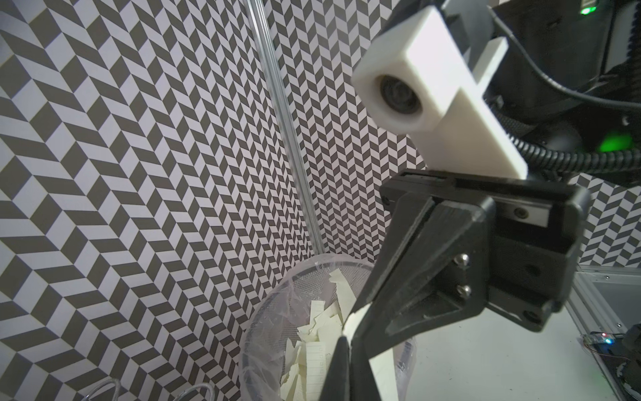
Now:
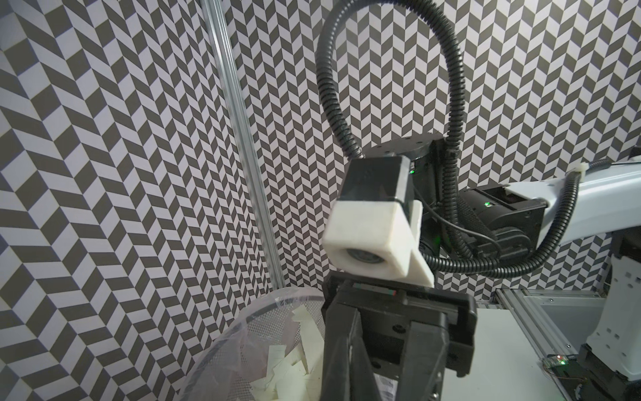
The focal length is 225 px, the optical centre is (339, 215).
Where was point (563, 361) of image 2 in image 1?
[608, 339]
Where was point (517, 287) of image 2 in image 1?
hidden
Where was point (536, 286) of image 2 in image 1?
[590, 262]
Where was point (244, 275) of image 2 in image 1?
[289, 242]
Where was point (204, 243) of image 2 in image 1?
[256, 215]
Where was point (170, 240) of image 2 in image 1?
[230, 213]
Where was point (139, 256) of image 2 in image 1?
[210, 226]
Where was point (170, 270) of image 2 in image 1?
[232, 237]
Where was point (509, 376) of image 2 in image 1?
[544, 347]
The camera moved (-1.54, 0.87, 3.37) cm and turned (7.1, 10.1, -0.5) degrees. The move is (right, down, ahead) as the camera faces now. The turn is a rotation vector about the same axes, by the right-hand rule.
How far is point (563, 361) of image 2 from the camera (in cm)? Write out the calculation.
Same point in image 1: (608, 339)
Lens distortion: small, but non-square pixels can throw off triangulation
Estimated depth: about 48.2 cm
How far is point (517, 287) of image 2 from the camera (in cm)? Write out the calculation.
Same point in image 1: hidden, so can't triangulate
Estimated depth: about 66.8 cm
